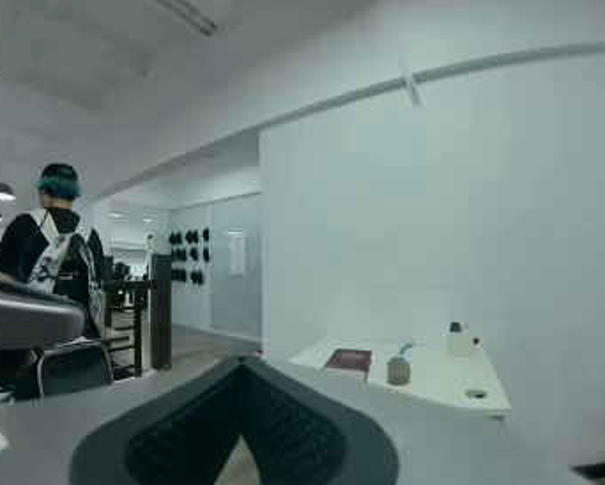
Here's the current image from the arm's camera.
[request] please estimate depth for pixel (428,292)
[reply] 1.24 m
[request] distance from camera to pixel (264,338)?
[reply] 1.60 m
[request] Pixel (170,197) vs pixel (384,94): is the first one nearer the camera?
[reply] nope
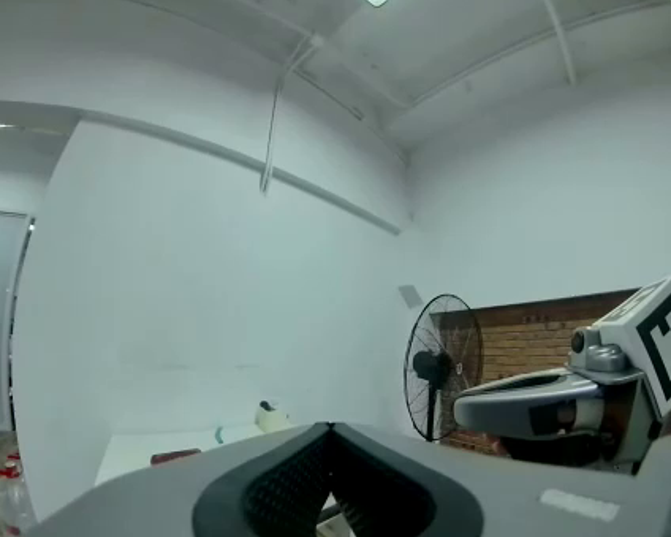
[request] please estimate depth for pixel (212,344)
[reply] 0.91 m
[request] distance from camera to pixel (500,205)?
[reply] 1.61 m
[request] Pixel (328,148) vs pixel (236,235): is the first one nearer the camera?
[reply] nope
